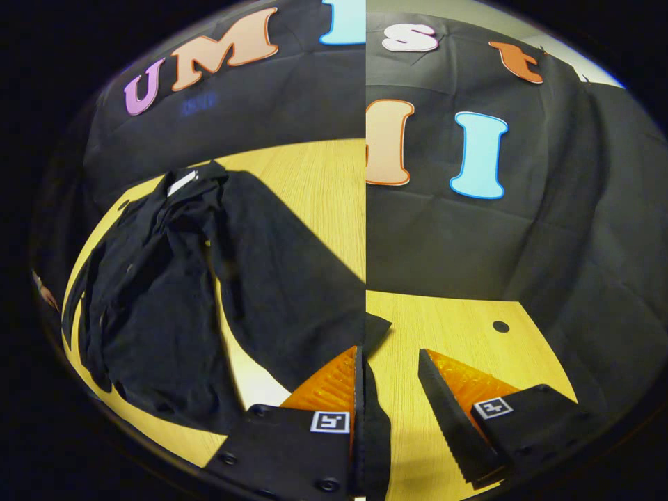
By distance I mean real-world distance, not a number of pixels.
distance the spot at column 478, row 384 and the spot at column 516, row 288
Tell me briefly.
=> approx 741 mm
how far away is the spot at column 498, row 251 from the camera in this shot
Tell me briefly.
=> Approximately 553 mm.
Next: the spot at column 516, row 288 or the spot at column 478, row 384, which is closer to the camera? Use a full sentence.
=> The spot at column 478, row 384 is closer to the camera.
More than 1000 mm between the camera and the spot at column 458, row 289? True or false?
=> False.
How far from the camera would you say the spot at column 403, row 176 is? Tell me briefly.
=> Estimated at 571 mm.
